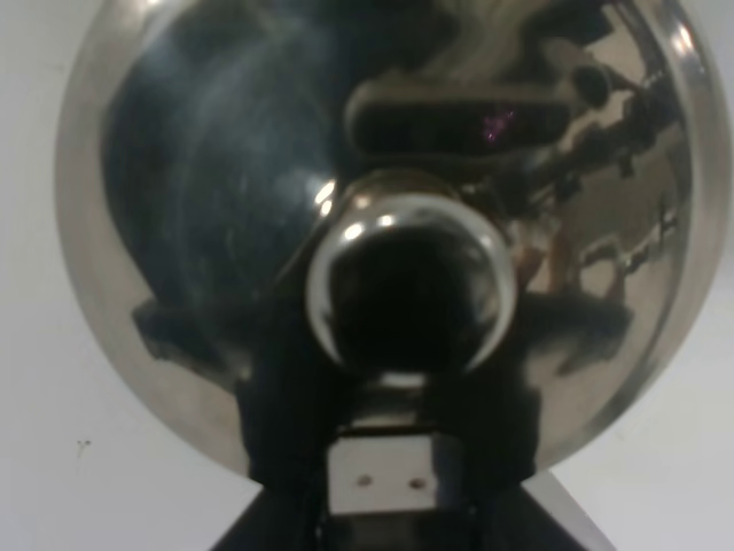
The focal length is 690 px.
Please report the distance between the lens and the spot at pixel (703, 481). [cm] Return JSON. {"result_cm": 24.7}
